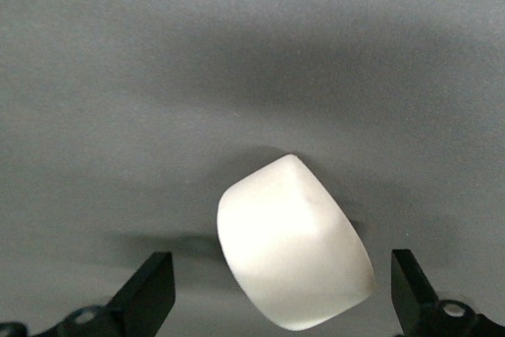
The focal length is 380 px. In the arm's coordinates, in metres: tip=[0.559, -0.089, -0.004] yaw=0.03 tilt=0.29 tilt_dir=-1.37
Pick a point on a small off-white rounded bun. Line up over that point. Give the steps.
Small off-white rounded bun: pixel (292, 246)
Where the gripper would land: (284, 275)
Offset right in the image ≈ 0.004 m
Offset up in the image ≈ 0.037 m
Image right, in the arm's axes = (cos(yaw), sin(yaw)) = (cos(0.03), sin(0.03)) = (1.000, 0.030)
Image up, in the arm's axes = (-sin(yaw), cos(yaw)) = (-0.030, 1.000)
Move = offset right × image right + offset up × image up = 0.004 × (1.000, 0.030) + 0.037 × (-0.030, 1.000) = (0.003, 0.037) m
New position = tip + move = (0.559, -0.089) + (0.003, 0.037) = (0.562, -0.052) m
Distance to move = √(0.003² + 0.037²) = 0.037 m
Lined up before moving (within 0.02 m)? 0.037 ≥ 0.02, so no
